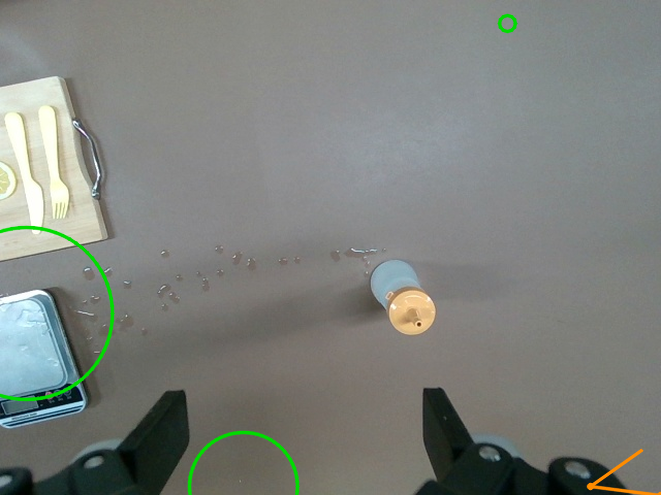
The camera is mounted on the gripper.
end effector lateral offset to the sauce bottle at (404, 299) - Right: 94 millimeters.
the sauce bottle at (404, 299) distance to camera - 450 millimeters.
